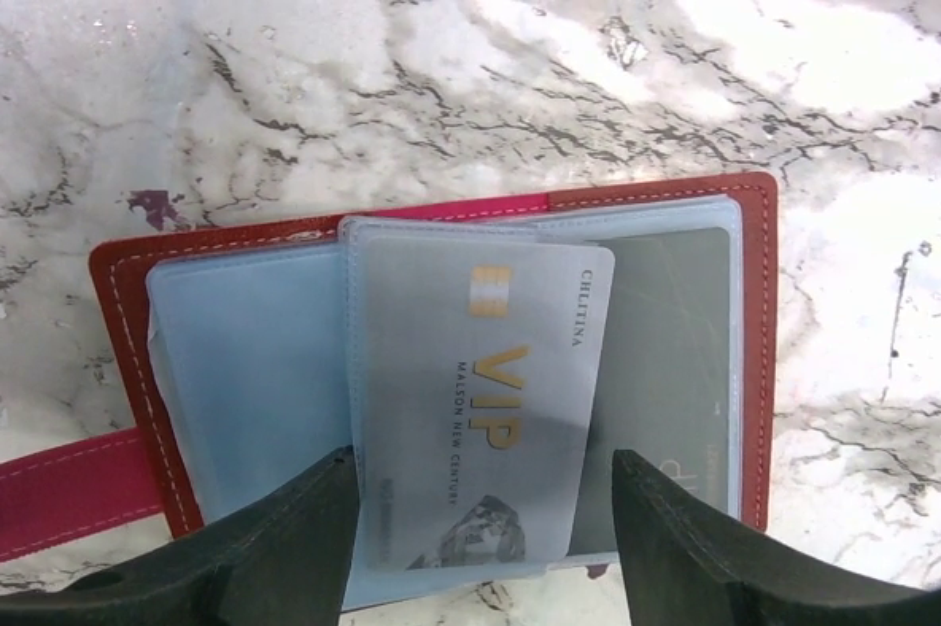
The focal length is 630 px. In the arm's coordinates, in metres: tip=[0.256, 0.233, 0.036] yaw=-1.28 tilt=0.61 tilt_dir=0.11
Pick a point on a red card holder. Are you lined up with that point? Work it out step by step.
Red card holder: pixel (65, 493)
Spot straight below the gripper: (487, 460)
Error right in the picture: about -0.101 m
Error up in the picture: about -0.004 m
Picture right, in the arm's axes = (cos(yaw), sin(yaw)) = (cos(-1.28), sin(-1.28)) = (0.287, -0.958)
Picture up, in the arm's axes = (-sin(yaw), cos(yaw)) = (0.958, 0.287)
Move = error right * picture right + error up * picture up = -0.101 * (0.287, -0.958) + (-0.004) * (0.958, 0.287) = (-0.033, 0.096) m
Goal = tip + move = (0.256, 0.233) + (-0.033, 0.096) = (0.223, 0.329) m
Distance to move = sqrt((-0.033)^2 + 0.096^2) = 0.102 m
Lined up (within 0.02 m)? 0.102 >= 0.02, so no
